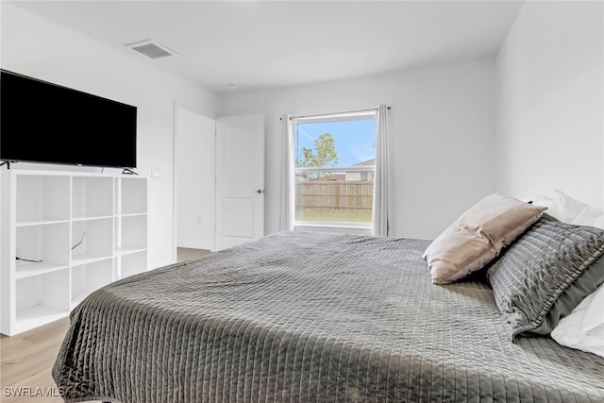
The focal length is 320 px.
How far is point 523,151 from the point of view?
2617 mm

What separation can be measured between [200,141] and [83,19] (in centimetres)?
302

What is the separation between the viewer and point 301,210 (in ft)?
15.3

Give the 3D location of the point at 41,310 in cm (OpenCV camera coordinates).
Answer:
(-216, 90, 268)

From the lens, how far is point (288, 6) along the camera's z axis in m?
2.57

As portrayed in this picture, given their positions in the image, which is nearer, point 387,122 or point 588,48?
point 588,48

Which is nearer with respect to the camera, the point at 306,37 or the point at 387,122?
the point at 306,37

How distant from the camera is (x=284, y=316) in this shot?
3.16 ft

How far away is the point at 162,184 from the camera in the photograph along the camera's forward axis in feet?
13.2

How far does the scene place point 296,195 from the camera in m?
4.70

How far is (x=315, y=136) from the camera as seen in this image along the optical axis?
15.1 feet

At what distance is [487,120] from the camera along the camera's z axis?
144 inches

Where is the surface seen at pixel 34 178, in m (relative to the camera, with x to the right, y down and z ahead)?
(-2.25, -0.19, 2.73)

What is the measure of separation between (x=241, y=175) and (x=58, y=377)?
12.4ft

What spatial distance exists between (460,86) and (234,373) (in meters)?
3.94

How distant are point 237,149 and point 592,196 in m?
4.12

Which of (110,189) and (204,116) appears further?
(204,116)

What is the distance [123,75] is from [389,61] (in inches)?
115

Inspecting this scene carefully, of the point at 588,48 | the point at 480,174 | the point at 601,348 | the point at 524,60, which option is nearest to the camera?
the point at 601,348

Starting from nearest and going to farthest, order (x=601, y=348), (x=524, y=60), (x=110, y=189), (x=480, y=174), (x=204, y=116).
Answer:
(x=601, y=348), (x=524, y=60), (x=110, y=189), (x=480, y=174), (x=204, y=116)

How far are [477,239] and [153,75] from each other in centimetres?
390

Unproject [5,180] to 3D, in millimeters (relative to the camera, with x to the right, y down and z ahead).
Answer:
(-2199, -154, 2406)

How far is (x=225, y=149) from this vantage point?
16.1ft
